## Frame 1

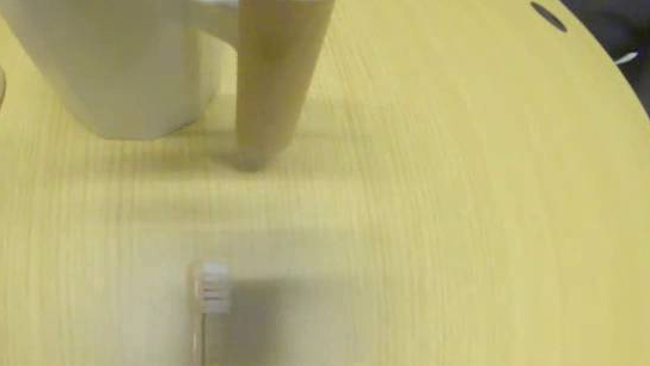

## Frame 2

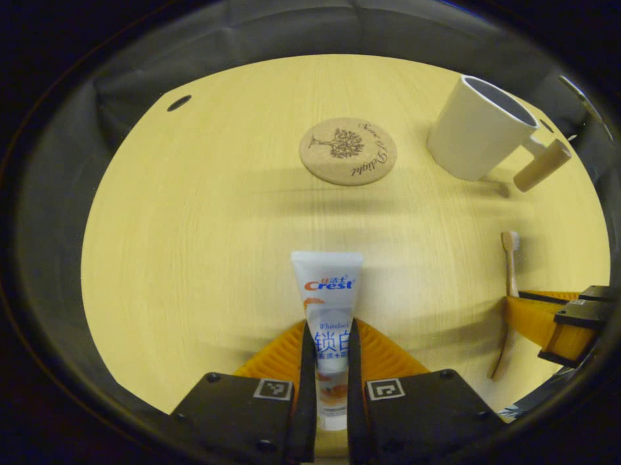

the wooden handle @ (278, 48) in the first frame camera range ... 9.0 centimetres
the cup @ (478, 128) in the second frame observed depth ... 9.5 centimetres
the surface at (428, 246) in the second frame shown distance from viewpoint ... 14.4 centimetres
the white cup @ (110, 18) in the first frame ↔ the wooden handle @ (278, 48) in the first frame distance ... 5.0 centimetres
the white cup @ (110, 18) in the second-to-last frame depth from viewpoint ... 8.9 centimetres
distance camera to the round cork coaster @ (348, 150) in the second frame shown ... 16.8 centimetres
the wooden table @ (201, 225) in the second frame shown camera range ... 16.9 centimetres
